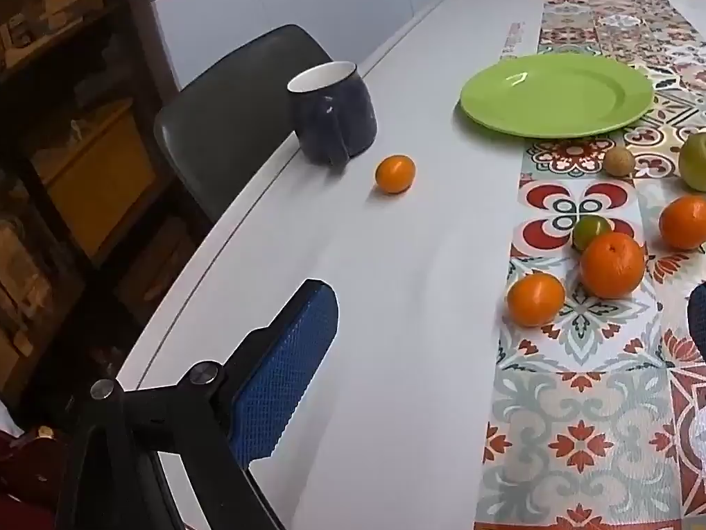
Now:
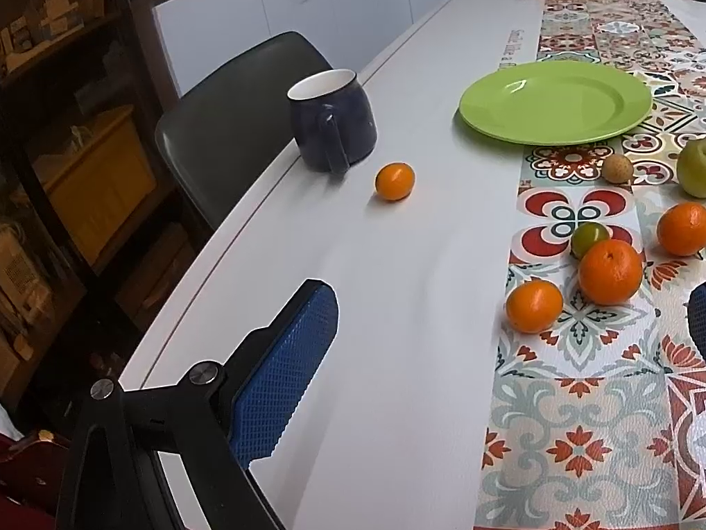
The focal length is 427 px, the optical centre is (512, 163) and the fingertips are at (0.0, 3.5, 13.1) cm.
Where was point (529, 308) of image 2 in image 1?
[530, 301]
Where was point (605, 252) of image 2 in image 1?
[607, 244]
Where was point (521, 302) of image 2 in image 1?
[523, 296]
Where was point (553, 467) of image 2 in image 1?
[554, 462]
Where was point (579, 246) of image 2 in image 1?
[581, 239]
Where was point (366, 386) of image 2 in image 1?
[366, 382]
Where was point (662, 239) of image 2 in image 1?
[664, 232]
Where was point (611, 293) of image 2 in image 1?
[613, 286]
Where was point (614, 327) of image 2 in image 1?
[616, 320]
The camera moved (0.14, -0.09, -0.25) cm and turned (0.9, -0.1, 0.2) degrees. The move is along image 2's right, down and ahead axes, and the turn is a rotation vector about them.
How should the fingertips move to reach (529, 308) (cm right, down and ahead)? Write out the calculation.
Same point in image 1: (530, 301)
Lens distortion: small
Corrected for the turn = (530, 301) rotated by (-0.9, 0.1, -0.2) degrees = (531, 308)
Parallax in x = 531 - 529 = 2 px, too small to triangulate
Depth: about 23.7 cm
Right of the camera: about 1.0 cm
Down from the camera: about 8.4 cm
Offset = (right, down, depth) - fingertips = (1.0, 8.4, 23.7) - (0.0, 3.5, 13.1) = (1.0, 4.9, 10.6) cm
Between the fingers? no
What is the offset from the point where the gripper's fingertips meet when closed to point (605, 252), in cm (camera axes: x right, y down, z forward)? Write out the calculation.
Same point in image 1: (607, 244)
Lens distortion: small
Corrected for the turn = (607, 244) rotated by (-0.9, 0.1, -0.2) degrees = (608, 251)
Parallax in x = 608 - 605 = 3 px, too small to triangulate
Depth: about 25.5 cm
Right of the camera: about 5.7 cm
Down from the camera: about 5.5 cm
Offset = (right, down, depth) - fingertips = (5.7, 5.5, 25.5) - (0.0, 3.5, 13.1) = (5.7, 2.0, 12.4) cm
Between the fingers? no
